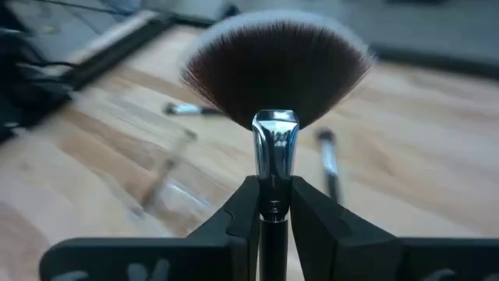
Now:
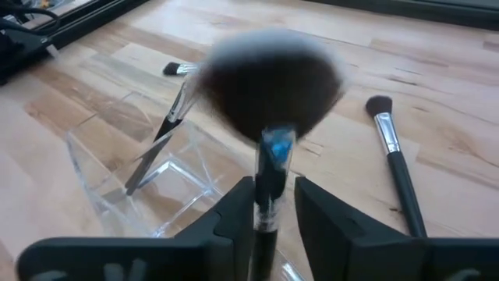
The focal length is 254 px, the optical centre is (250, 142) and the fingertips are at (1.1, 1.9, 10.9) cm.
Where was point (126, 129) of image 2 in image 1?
[139, 161]
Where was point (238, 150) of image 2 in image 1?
[217, 174]
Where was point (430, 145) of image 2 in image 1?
[360, 166]
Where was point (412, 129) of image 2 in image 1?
[348, 153]
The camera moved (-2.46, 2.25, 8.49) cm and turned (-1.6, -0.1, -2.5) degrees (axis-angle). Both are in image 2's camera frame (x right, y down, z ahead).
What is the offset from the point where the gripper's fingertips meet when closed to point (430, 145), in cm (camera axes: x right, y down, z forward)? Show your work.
In image 1: (360, 166)
Lens distortion: small
Without the rotation = (360, 166) rotated by (1.6, 0.1, 2.5) degrees = (359, 164)
Shift in x = 359 - 430 = -71 px
Pixels from centre = 359 - 250 = 109 px
Depth = (focal length · move right - pixels from centre · move ahead) / shift = (254 · (-2.46) - 109 · 8.49) / (-71) = (-624.84 - 925.41) / (-71) = -1550.25 / (-71) = 21.8 cm
Right of the camera ≈ 15.6 cm
Down from the camera ≈ 0.3 cm
Offset = (right, down, depth) - fingertips = (15.6, 0.3, 21.8) - (1.1, 1.9, 10.9) = (14.5, -1.6, 10.9) cm
Between the fingers? no
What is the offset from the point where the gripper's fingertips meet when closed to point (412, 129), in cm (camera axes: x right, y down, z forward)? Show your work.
In image 1: (348, 153)
Lens distortion: small
Without the rotation = (348, 153) rotated by (1.6, 0.1, 2.5) degrees = (348, 150)
Shift in x = 348 - 412 = -64 px
Pixels from centre = 348 - 250 = 98 px
Depth = (focal length · move right - pixels from centre · move ahead) / shift = (254 · (-2.46) - 98 · 8.49) / (-64) = (-624.84 - 832.02) / (-64) = -1456.86 / (-64) = 22.8 cm
Right of the camera ≈ 14.7 cm
Down from the camera ≈ -1.2 cm
Offset = (right, down, depth) - fingertips = (14.7, -1.2, 22.8) - (1.1, 1.9, 10.9) = (13.6, -3.1, 11.9) cm
Between the fingers? no
